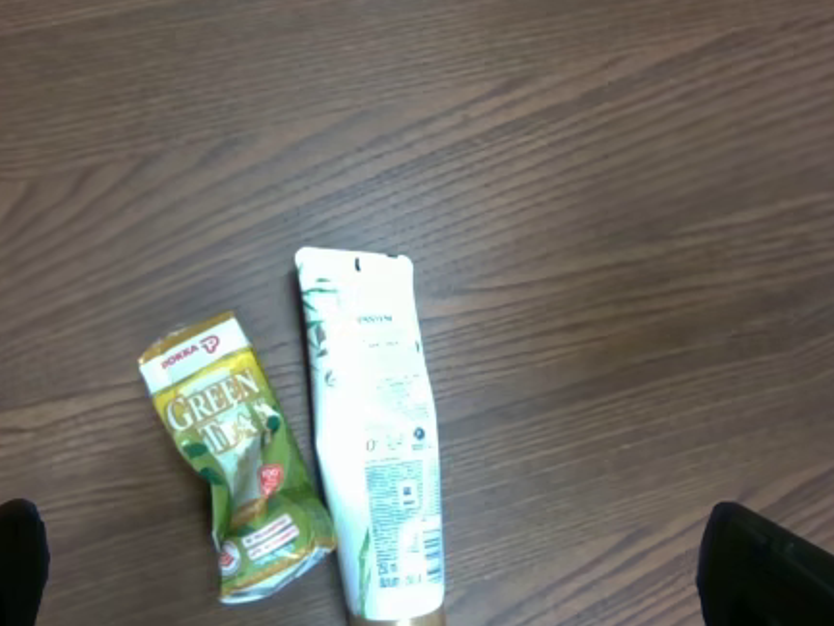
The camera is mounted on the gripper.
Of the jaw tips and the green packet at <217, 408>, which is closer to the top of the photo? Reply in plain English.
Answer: The green packet at <217, 408> is closer to the top edge than the jaw tips.
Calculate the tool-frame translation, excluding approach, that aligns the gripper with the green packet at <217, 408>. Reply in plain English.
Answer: The sideways and vertical offset from the gripper's axis to the green packet at <217, 408> is 6.9 centimetres left and 9.9 centimetres down.
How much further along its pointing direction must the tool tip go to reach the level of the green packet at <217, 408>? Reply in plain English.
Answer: The forward offset of the green packet at <217, 408> from the gripper's fingertips along the tool axis is 17.8 centimetres.
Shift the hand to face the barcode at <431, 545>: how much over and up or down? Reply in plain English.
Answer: Pointing the fingers straight at the barcode at <431, 545> calls for a shift of 3.4 centimetres right and 16.4 centimetres down.
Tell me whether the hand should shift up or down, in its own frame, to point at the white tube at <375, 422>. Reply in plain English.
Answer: In the gripper's frame, pointing straight at the white tube at <375, 422> requires the gripper to move down.
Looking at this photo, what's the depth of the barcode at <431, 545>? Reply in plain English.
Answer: In camera coordinates, the barcode at <431, 545> has a depth of 30.7 centimetres.
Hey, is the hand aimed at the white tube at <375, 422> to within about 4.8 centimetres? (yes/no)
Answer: no
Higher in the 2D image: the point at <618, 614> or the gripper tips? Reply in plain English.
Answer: In the 2D image, the gripper tips appear higher than the point at <618, 614>.
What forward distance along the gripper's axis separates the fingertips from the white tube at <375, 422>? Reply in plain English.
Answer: The along-axis distance from the fingertips to the white tube at <375, 422> works out to 19.0 centimetres.
